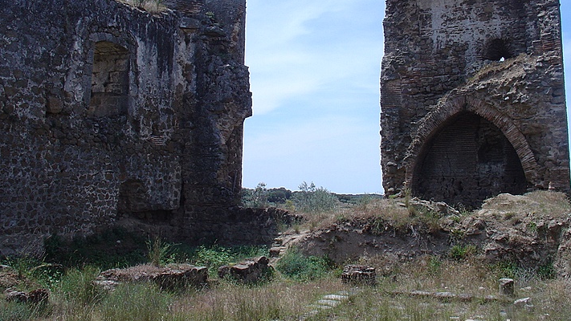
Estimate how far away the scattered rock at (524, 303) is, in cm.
760.5
